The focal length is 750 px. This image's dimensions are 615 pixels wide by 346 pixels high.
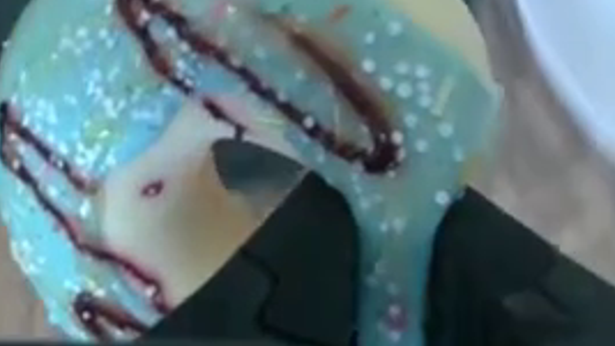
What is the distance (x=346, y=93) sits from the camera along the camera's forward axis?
9.2 centimetres

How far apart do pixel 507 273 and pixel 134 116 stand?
0.06 meters

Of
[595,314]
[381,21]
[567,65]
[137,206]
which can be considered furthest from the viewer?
[567,65]

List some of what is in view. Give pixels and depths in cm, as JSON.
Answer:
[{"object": "green-iced donut", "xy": [245, 125], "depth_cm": 10.4}]

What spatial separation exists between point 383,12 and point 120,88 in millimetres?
40

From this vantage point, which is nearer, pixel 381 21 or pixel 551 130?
pixel 381 21

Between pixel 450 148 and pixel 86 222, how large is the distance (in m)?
0.06

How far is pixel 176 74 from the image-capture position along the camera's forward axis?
102mm

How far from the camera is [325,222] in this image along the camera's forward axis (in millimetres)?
86

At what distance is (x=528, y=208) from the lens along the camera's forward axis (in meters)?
0.24

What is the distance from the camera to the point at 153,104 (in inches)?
4.21

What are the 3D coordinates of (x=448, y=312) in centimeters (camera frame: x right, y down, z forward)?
(1.5, 1.5, 8.4)

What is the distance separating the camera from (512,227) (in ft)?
0.28

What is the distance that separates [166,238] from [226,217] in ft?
0.03

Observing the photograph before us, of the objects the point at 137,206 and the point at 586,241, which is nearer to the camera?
the point at 137,206

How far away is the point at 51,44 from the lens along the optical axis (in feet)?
0.35

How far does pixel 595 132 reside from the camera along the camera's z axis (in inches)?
9.21

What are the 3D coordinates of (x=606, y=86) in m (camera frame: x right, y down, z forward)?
(0.097, -0.028, 0.241)
